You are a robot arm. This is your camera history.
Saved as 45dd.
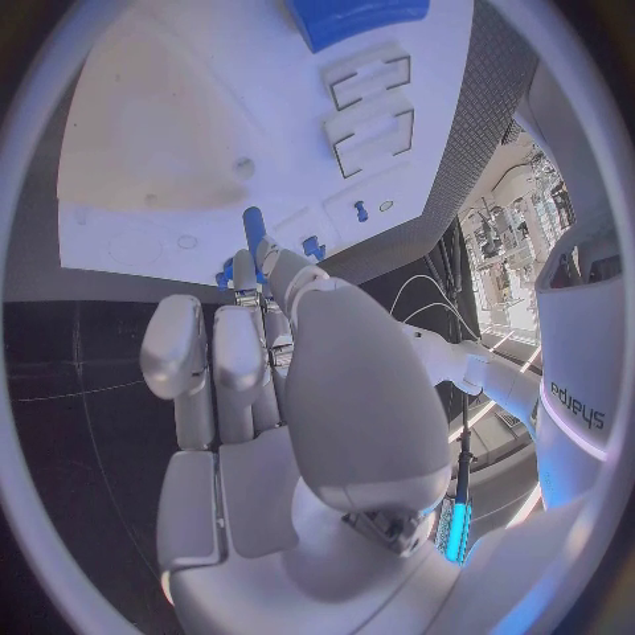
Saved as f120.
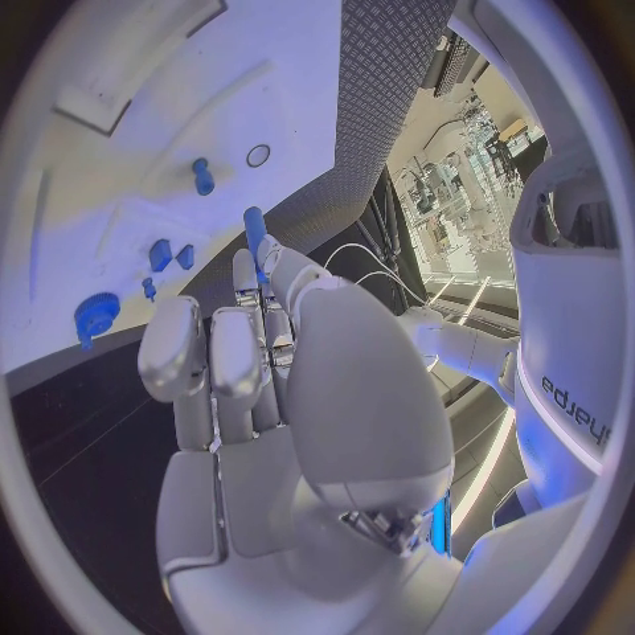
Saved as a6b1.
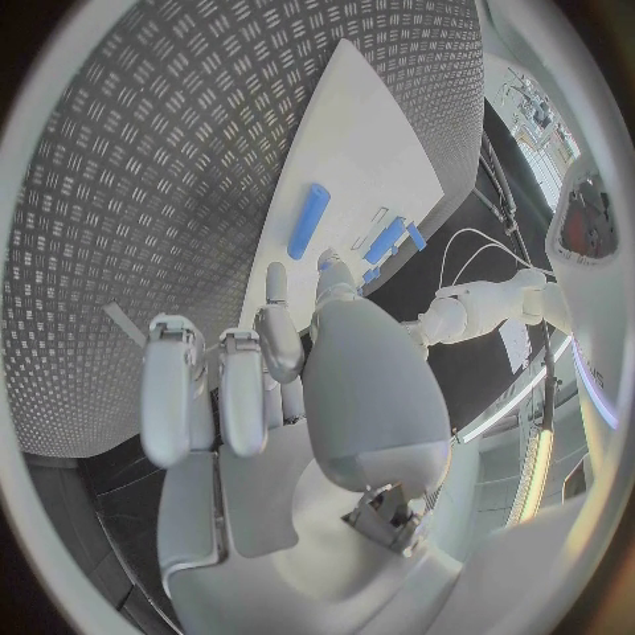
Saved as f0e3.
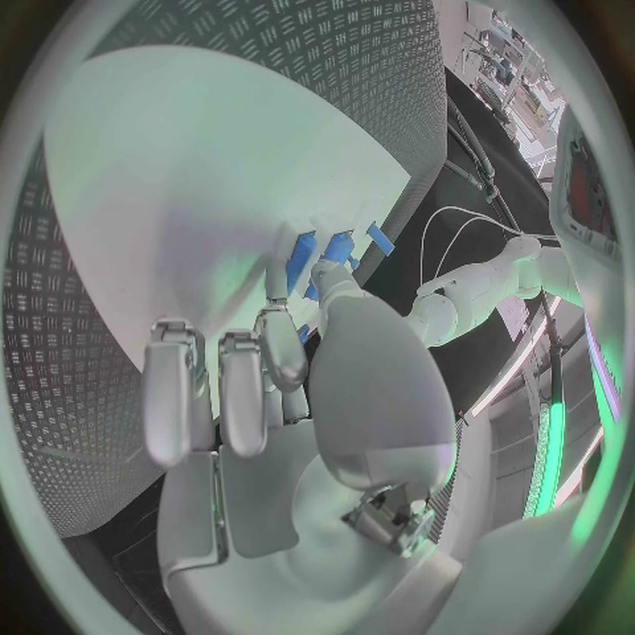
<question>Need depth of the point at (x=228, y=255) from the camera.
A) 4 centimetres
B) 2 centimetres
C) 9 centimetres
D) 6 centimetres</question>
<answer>C</answer>
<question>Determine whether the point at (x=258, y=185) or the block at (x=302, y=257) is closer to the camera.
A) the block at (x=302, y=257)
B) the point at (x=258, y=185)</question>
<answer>B</answer>
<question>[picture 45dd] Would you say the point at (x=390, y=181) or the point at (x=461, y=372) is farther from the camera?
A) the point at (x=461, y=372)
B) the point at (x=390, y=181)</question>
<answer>A</answer>
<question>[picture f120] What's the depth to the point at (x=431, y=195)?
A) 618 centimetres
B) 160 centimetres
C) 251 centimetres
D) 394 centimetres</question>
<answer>C</answer>
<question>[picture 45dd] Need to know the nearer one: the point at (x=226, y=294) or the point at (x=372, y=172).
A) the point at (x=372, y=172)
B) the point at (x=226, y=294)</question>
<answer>A</answer>
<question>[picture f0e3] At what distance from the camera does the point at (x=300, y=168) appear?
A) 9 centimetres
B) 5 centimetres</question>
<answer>A</answer>
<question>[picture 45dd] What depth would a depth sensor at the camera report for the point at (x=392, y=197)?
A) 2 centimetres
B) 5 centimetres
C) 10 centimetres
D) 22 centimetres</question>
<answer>D</answer>
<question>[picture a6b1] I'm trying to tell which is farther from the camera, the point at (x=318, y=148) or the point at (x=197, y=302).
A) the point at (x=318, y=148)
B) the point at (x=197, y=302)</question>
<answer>B</answer>
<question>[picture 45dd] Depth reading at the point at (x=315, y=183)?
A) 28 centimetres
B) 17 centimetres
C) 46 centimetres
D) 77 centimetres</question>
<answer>B</answer>
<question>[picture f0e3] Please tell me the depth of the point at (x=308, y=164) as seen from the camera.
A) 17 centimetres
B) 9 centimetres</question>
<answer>B</answer>
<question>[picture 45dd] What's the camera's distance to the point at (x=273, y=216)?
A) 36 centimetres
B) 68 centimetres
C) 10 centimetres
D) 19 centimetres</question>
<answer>D</answer>
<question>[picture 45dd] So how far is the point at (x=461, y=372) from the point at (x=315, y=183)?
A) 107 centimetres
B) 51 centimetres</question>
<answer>B</answer>
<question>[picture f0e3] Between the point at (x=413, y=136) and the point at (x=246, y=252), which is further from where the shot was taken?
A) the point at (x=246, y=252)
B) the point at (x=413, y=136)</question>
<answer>B</answer>
